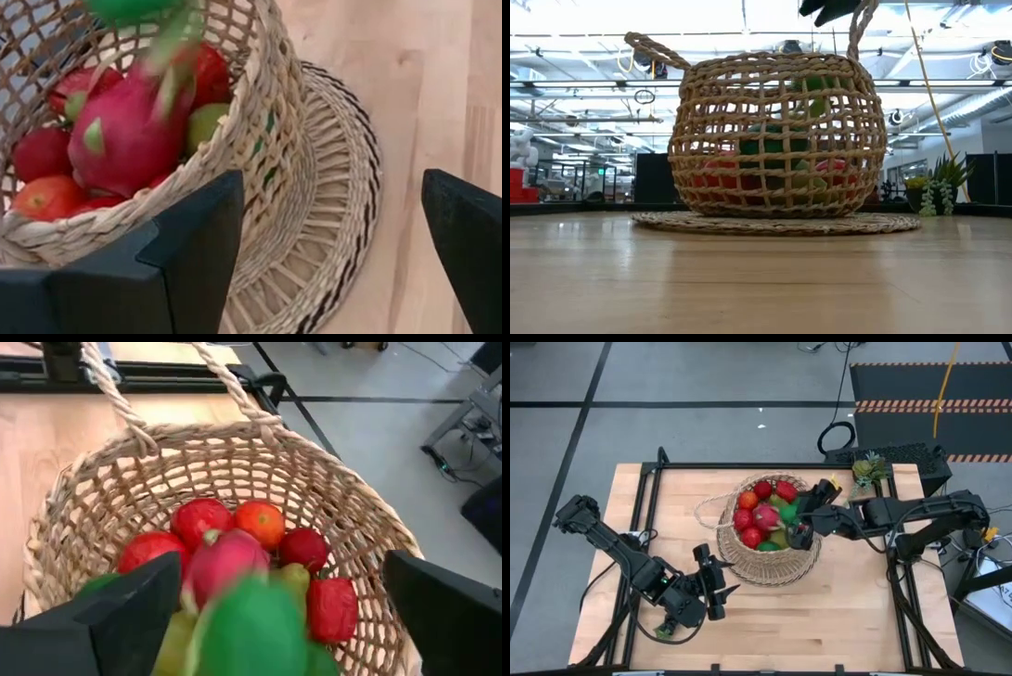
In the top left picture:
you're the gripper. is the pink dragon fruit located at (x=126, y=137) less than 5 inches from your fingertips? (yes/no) no
